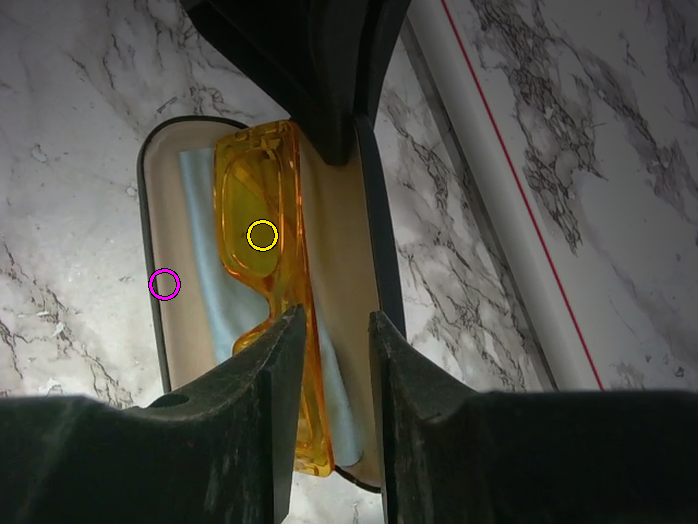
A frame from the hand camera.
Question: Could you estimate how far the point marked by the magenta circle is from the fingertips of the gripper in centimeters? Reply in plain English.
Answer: Straight-line range from the fingertips to the point marked by the magenta circle: 7.2 centimeters.

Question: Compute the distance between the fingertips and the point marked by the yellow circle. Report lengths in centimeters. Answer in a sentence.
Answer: The gap between the jaw tips and the point marked by the yellow circle is about 5.5 centimeters.

